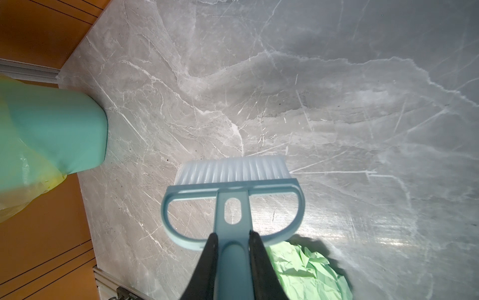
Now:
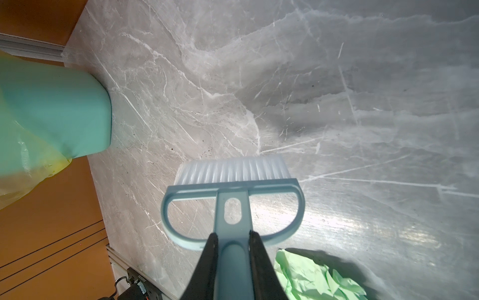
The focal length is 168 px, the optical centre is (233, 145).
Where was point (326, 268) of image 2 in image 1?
[299, 247]
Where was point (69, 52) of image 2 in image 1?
[65, 75]
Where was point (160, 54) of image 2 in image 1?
[157, 79]
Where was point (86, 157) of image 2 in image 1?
[76, 175]
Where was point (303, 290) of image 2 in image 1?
[283, 270]
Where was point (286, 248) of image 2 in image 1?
hidden
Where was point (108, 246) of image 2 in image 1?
[96, 267]
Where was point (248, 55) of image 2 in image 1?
[232, 81]
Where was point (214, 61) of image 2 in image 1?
[205, 85]
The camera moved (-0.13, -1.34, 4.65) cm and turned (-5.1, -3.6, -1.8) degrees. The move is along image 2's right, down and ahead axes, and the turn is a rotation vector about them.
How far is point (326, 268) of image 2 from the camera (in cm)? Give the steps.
In image 1: (299, 247)
Lens distortion: small, but non-square pixels can throw off triangulation
Estimated depth ≈ 17.6 cm
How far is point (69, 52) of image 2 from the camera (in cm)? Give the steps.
In image 1: (65, 75)
Lens distortion: small, but non-square pixels can throw off triangulation
Estimated depth ≈ 55.4 cm
